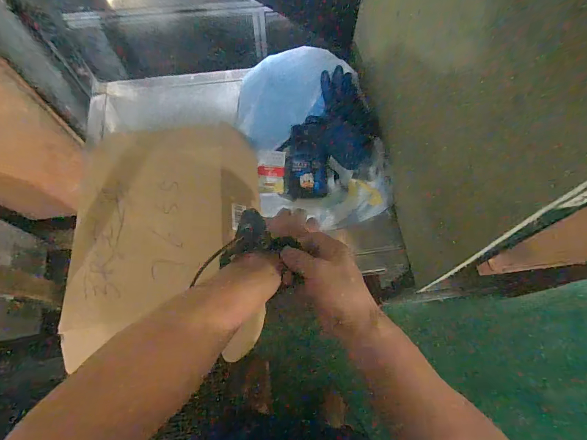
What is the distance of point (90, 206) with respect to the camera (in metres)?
0.598

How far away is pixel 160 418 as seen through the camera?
11.64 inches

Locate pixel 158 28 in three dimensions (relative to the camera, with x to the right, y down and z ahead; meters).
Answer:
(-0.326, -0.466, 0.804)

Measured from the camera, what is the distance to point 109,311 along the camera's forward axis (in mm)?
522

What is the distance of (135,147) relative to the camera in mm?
655

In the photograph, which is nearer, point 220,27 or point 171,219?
point 171,219

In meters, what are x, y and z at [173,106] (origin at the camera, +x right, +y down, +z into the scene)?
(-0.293, -0.278, 0.813)

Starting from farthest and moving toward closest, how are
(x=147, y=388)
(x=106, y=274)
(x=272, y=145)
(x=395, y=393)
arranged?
(x=272, y=145) → (x=106, y=274) → (x=395, y=393) → (x=147, y=388)

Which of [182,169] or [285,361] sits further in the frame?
[182,169]

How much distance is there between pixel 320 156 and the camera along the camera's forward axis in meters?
0.703

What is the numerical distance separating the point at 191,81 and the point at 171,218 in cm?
39.8

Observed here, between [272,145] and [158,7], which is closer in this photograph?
[272,145]

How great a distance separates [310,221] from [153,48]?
0.655 m

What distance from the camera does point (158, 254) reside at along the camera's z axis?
1.831 feet

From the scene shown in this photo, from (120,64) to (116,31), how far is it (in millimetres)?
76

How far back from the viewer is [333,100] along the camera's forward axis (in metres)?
0.710

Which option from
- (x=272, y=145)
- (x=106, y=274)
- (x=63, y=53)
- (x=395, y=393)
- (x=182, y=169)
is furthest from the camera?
(x=63, y=53)

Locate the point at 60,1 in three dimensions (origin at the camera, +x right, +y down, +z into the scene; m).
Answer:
(-0.486, -0.458, 0.693)

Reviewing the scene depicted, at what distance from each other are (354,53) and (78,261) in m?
0.739

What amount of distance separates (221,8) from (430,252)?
28.76 inches

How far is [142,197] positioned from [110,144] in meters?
0.149

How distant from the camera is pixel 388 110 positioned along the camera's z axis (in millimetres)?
689

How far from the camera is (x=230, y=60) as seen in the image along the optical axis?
0.875 m
